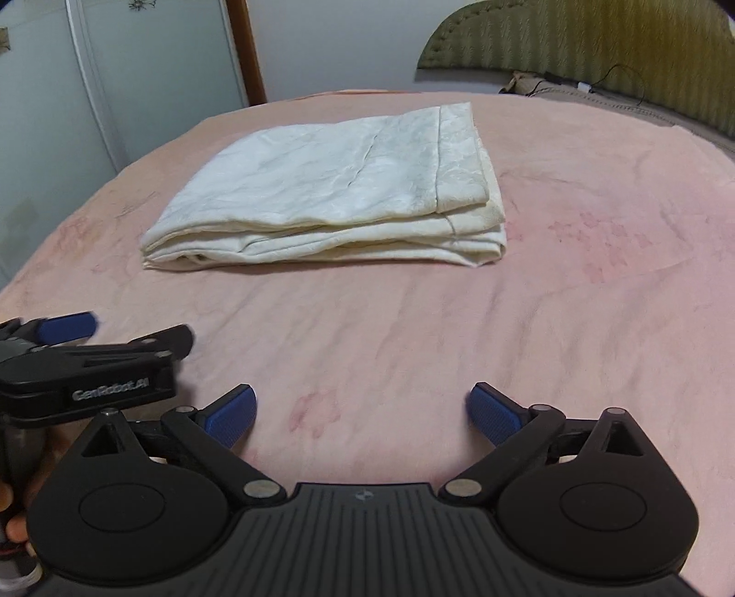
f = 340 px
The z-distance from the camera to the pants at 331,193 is 9.2 inches.
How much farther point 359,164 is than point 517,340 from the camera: 4.4 inches.
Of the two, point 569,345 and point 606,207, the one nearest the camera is point 569,345.
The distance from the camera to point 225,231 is 8.4 inches.
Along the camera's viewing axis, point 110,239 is 12.7 inches out.
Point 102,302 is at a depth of 9.5 inches.
